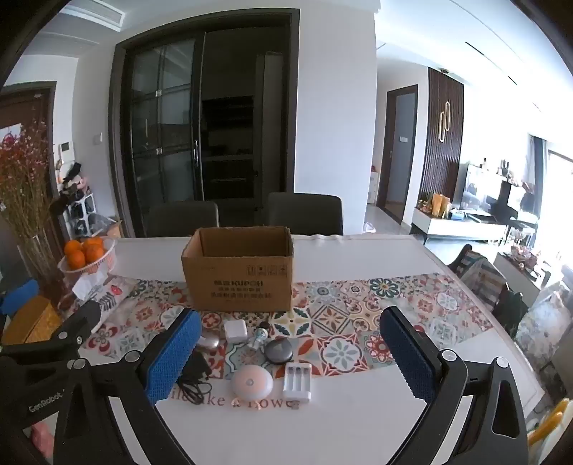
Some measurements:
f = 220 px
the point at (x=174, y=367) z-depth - 7.4 centimetres
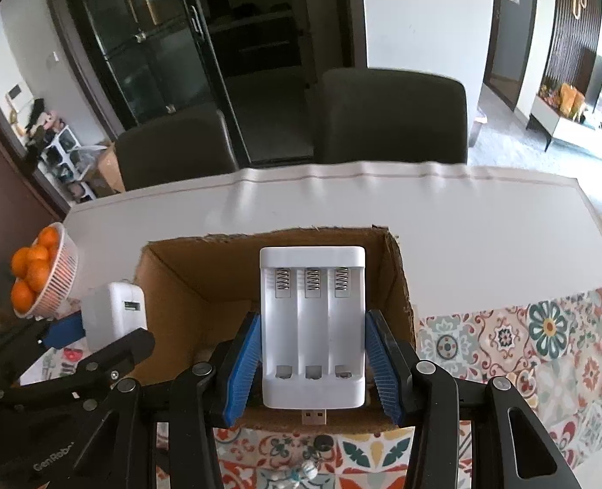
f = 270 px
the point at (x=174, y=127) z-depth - 51.3 centimetres
